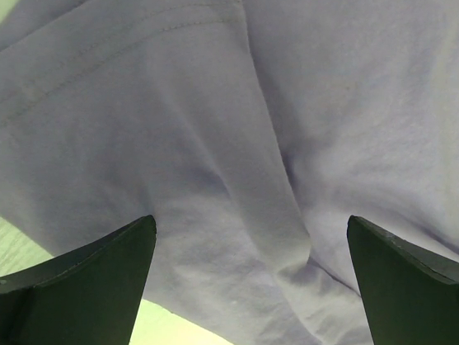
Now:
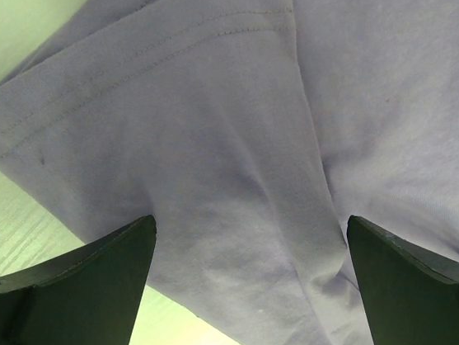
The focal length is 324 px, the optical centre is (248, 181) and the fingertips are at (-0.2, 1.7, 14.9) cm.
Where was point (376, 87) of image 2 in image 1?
[334, 75]
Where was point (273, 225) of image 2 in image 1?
[238, 219]
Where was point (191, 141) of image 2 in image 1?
[148, 140]
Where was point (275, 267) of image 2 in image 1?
[246, 259]
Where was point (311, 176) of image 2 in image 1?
[269, 170]
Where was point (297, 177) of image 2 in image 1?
[255, 171]
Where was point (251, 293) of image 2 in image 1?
[224, 286]
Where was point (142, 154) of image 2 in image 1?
[97, 156]
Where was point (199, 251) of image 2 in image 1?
[167, 249]
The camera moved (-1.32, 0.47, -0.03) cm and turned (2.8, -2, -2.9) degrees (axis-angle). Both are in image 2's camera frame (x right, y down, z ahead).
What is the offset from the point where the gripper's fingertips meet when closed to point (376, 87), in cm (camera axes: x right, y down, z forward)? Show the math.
Match in image 1: (334, 75)
Lens distortion: small
With the camera's turn undone = (334, 75) rotated by (-2.8, 2, 2.9) degrees = (350, 96)
Parallax in x = 350 - 376 = -26 px
Pixels from centre = 350 - 248 = 102 px
Depth = (focal length * move right - pixels from centre * move ahead) / parallax = (324 * (-1.32) - 102 * (-0.03)) / (-26) = (-427.68 - (-3.06)) / (-26) = -424.62 / (-26) = 16.3 cm
Right of the camera ~ 6.6 cm
Down from the camera ~ -4.8 cm
Offset = (right, down, depth) - fingertips = (6.6, -4.8, 16.3) - (-0.2, 1.7, 14.9) = (6.8, -6.5, 1.4) cm
Between the fingers? no
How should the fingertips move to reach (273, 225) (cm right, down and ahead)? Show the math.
Match in image 1: (238, 219)
Lens distortion: small
With the camera's turn undone = (238, 219) rotated by (-2.8, 2, 2.9) degrees = (247, 235)
Parallax in x = 247 - 273 = -26 px
Pixels from centre = 247 - 248 = -1 px
Depth = (focal length * move right - pixels from centre * move ahead) / parallax = (324 * (-1.32) - (-1) * (-0.03)) / (-26) = (-427.68 - 0.03) / (-26) = -427.71 / (-26) = 16.5 cm
Right of the camera = (x - centre x) * depth / focal length = (273 - 248) * 16.5 / 324 = 1.3 cm
Down from the camera = (y - centre y) * depth / focal length = (225 - 181) * 16.5 / 324 = 2.2 cm
Offset = (right, down, depth) - fingertips = (1.3, 2.2, 16.5) - (-0.2, 1.7, 14.9) = (1.5, 0.5, 1.6) cm
Between the fingers? maybe
